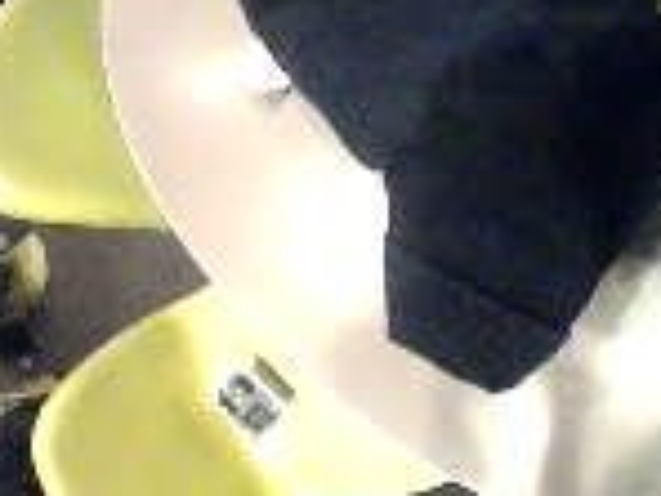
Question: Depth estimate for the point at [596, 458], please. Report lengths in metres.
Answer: Somewhere near 0.110 m.

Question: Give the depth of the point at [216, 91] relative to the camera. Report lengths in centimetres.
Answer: The camera is 18.4 cm from the point at [216, 91].

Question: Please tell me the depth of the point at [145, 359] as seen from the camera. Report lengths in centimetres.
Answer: I'd estimate 55.7 cm.

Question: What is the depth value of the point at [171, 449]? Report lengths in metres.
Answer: About 0.541 m from the camera.

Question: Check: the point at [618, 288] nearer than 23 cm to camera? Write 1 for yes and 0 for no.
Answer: 1

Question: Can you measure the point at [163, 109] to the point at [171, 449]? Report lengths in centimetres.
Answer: About 61.9 cm apart.

